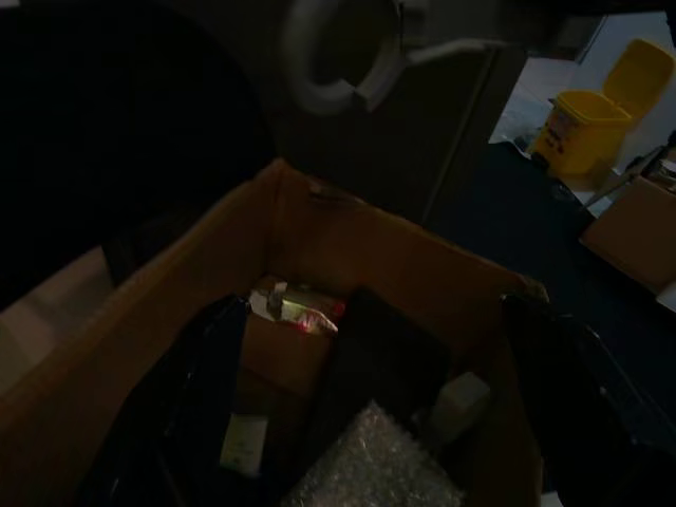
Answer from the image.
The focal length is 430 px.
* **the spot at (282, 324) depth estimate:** 511 mm
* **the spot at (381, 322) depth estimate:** 488 mm
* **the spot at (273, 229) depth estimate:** 513 mm
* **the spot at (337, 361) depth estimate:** 431 mm
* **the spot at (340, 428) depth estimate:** 379 mm
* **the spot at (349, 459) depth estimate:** 342 mm
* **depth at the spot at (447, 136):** 644 mm
